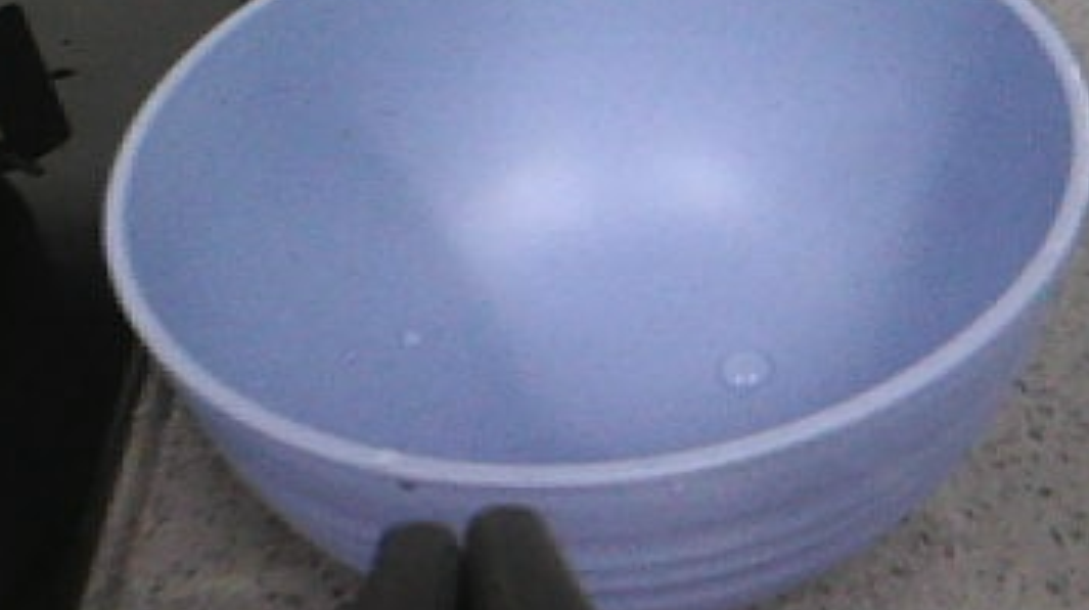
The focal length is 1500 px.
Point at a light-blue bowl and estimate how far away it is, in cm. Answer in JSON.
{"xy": [636, 213], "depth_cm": 30.8}
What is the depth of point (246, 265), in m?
0.275
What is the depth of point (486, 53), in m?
0.312
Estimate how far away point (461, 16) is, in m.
0.306
